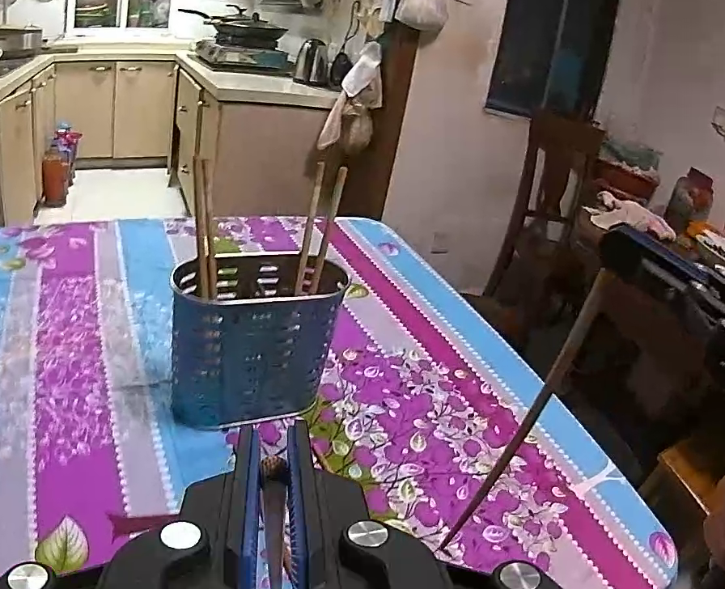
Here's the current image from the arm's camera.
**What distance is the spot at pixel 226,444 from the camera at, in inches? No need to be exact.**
17 inches

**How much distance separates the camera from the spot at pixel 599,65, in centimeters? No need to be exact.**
210 centimeters

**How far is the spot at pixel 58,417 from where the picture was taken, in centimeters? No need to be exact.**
39 centimeters

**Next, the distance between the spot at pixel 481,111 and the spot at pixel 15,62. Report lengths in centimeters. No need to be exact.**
238 centimeters

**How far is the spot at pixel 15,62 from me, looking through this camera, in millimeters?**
2007 millimeters

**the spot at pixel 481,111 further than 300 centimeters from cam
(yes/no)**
No

